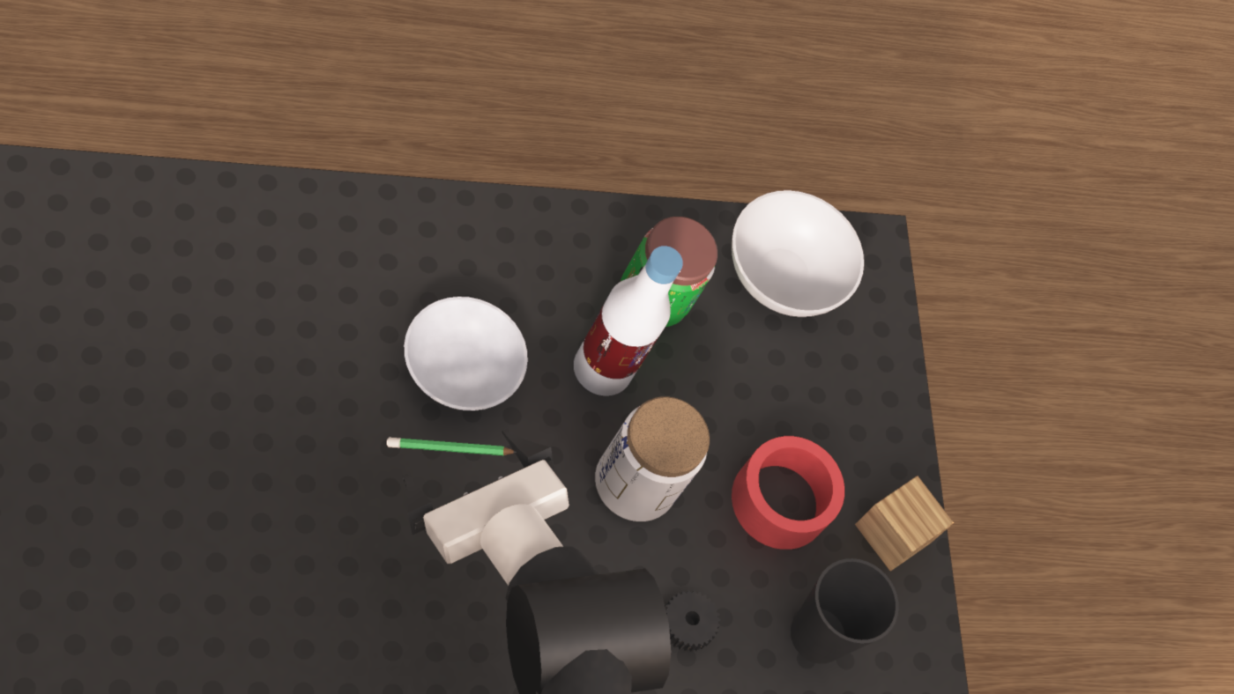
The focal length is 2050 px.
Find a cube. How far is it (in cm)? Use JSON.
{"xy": [903, 523], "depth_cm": 197.4}
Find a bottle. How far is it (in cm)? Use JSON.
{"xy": [628, 326], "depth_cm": 189.0}
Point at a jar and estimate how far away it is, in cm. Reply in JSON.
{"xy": [652, 459], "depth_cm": 185.8}
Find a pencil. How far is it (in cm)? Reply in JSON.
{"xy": [449, 446], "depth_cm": 182.4}
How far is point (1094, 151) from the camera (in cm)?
312.2
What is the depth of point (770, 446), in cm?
198.4
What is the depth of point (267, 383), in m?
1.931
